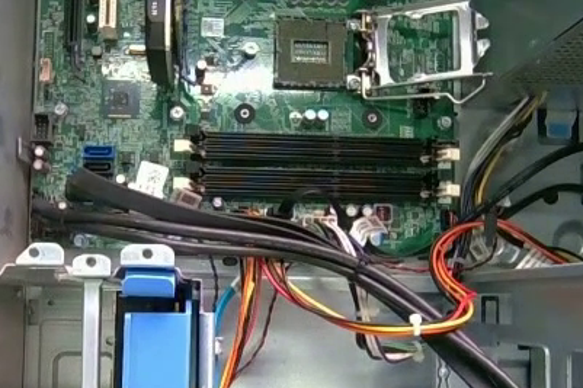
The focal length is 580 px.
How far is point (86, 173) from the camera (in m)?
0.26
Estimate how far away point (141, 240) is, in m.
0.26
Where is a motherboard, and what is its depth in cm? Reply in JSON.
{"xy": [207, 45], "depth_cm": 33.3}
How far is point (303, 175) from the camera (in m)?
0.32
